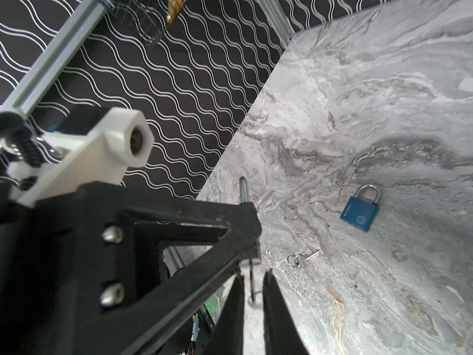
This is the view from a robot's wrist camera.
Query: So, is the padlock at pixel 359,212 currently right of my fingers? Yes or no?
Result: yes
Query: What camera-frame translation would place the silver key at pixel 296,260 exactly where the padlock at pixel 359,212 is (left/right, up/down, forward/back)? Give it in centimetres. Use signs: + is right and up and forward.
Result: 7.7, 7.7, -3.8
